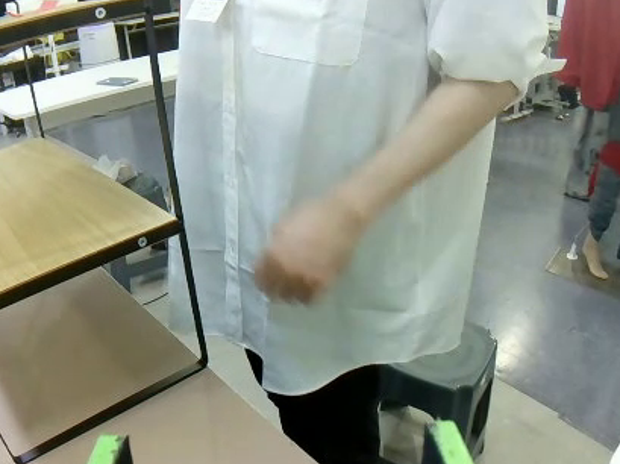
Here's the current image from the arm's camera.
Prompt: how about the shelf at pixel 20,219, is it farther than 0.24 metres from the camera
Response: yes

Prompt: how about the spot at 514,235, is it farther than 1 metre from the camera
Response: yes

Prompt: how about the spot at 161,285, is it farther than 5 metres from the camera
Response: no

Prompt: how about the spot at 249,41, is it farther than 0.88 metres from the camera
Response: no

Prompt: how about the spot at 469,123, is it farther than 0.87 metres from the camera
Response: no

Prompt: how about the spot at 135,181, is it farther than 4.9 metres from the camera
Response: no

